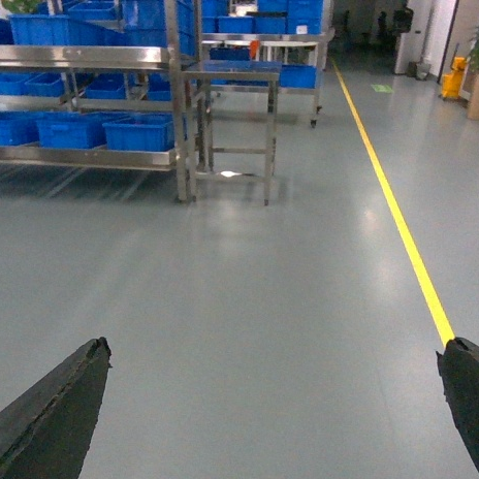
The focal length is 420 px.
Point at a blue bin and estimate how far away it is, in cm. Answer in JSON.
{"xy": [138, 133], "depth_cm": 233.8}
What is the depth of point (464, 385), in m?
0.09
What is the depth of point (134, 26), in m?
2.49
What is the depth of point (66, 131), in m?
2.43
